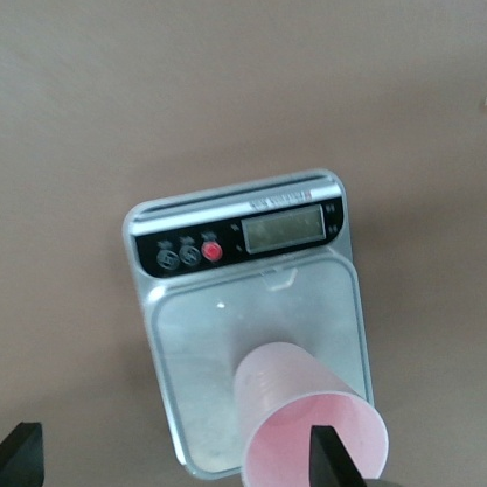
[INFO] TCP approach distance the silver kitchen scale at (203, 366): 0.139 m
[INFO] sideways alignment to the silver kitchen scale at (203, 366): 0.008 m to the right
